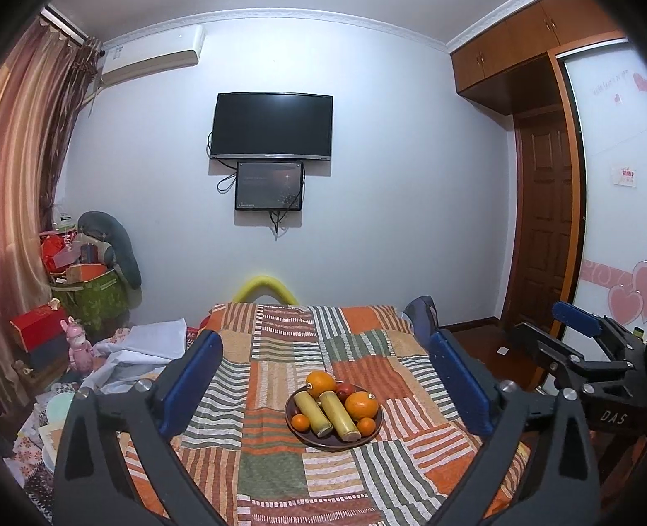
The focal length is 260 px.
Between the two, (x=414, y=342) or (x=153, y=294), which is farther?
(x=153, y=294)

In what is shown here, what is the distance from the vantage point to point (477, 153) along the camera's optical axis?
1.693 metres

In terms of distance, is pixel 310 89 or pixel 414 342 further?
pixel 310 89

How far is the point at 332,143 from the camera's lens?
149.1cm

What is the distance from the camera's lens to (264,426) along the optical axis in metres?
0.400

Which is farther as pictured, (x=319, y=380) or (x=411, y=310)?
(x=411, y=310)

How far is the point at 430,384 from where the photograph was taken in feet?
1.792

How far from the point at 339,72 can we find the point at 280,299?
5.246 feet

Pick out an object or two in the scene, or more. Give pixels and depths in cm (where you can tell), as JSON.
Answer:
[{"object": "brown plate", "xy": [326, 446], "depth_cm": 35.8}, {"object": "green bag", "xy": [98, 299]}, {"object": "patchwork cloth", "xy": [268, 469], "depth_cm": 30.6}, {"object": "door", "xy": [546, 224]}, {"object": "red apple", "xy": [345, 391], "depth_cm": 47.8}]

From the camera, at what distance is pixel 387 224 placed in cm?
166.8

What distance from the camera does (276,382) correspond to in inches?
21.96

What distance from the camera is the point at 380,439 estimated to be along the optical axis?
384mm

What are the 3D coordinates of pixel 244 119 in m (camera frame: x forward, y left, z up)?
(1.288, 0.474, 0.850)

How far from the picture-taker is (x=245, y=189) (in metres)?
1.377

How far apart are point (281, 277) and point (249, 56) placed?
1541mm

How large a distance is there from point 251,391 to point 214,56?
193.0 centimetres

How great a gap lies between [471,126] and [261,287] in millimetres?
2071

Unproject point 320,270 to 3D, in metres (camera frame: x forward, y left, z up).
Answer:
(1.650, 0.017, -0.045)
